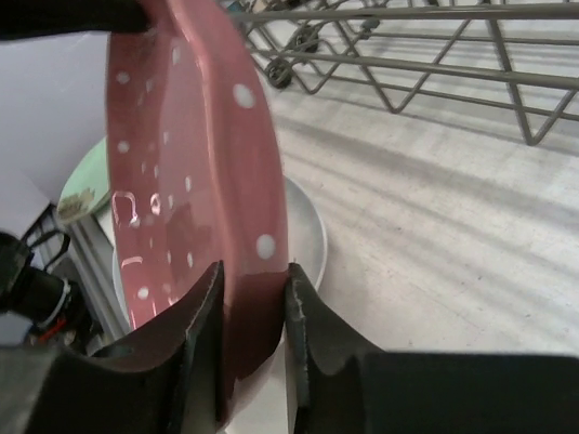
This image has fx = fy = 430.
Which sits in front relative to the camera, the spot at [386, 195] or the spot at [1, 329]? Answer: the spot at [386, 195]
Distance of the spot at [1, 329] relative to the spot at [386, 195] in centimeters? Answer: Roughly 63.5 centimeters in a straight line.
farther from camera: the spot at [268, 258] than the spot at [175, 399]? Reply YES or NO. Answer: YES
